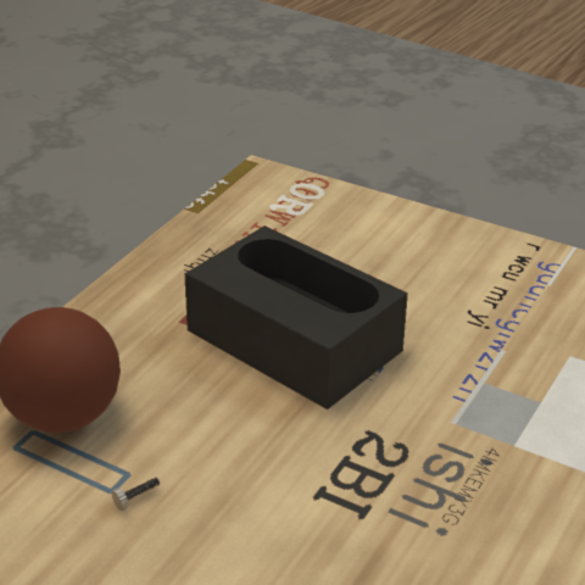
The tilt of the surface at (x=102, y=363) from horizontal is 64°.
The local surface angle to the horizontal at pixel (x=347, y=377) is 90°.
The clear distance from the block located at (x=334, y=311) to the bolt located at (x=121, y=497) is 9 cm.
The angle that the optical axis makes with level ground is 35°.
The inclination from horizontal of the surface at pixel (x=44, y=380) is 62°.
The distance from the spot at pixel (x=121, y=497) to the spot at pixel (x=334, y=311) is 14 cm.
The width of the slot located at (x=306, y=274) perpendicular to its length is 3 cm.
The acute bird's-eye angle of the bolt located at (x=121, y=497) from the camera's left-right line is 37°.
